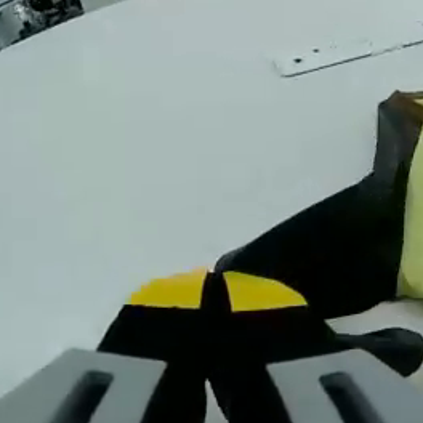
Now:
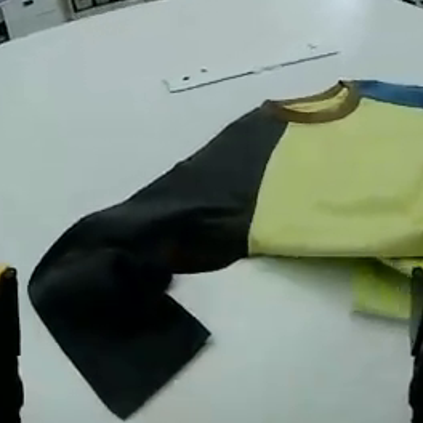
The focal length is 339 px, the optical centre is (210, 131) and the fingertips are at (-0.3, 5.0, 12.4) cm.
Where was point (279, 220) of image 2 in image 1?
out of view
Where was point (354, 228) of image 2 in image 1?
out of view
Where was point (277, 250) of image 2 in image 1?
out of view
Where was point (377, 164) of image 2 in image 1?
out of view
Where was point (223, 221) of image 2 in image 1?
[370, 247]
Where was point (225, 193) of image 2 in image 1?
[369, 212]
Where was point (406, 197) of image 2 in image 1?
out of view
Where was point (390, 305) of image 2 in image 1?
out of view
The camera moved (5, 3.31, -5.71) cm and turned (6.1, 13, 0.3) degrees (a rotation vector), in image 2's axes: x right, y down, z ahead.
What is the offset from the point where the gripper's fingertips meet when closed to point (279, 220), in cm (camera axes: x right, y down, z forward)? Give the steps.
Match in image 1: out of view, so can't triangulate
Estimated depth ≈ 26.8 cm
Right of the camera ≈ 5.7 cm
Down from the camera ≈ 7.3 cm
From the fingertips = (right, down, depth) - fingertips = (5.7, 7.3, 26.8) - (-0.3, 5.0, 12.4) = (6.0, 2.3, 14.4) cm
Between the fingers? no
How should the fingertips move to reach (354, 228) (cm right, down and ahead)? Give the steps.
Match in image 1: out of view, so can't triangulate
Estimated depth ≈ 24.7 cm
Right of the camera ≈ 11.6 cm
Down from the camera ≈ 7.8 cm
From the fingertips = (right, down, depth) - fingertips = (11.6, 7.8, 24.7) - (-0.3, 5.0, 12.4) = (11.9, 2.8, 12.3) cm
Between the fingers? no
